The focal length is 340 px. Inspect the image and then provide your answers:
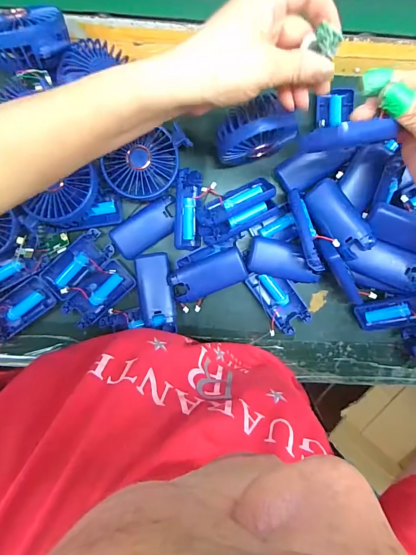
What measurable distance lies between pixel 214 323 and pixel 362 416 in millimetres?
719

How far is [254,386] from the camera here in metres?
0.33

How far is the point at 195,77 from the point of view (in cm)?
23.7

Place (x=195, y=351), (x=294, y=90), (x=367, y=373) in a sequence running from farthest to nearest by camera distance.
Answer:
(x=367, y=373) > (x=195, y=351) > (x=294, y=90)

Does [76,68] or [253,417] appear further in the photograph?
[76,68]

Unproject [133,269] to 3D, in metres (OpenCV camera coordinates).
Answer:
(-0.094, -0.010, 0.426)

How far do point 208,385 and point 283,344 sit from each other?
0.518ft

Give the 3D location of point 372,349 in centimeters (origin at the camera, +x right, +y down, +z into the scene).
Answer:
(22.0, 9.6, 45.0)

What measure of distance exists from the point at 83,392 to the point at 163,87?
226mm

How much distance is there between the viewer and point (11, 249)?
40.1 cm

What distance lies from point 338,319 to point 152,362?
0.26m

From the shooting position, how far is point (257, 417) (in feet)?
0.95

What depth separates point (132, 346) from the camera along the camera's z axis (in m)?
0.31

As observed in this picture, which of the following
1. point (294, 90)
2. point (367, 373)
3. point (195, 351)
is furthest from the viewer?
point (367, 373)

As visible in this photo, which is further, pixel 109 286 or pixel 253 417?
pixel 109 286

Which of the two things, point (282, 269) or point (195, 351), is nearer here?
point (195, 351)

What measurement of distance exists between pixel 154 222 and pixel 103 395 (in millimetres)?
226

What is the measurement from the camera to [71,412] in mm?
229

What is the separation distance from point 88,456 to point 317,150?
385 millimetres

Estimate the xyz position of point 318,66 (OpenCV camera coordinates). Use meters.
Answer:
(0.082, -0.156, 0.250)

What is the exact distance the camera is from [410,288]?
0.39 m

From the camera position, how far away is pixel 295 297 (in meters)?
0.43

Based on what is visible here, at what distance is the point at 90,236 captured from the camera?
417mm
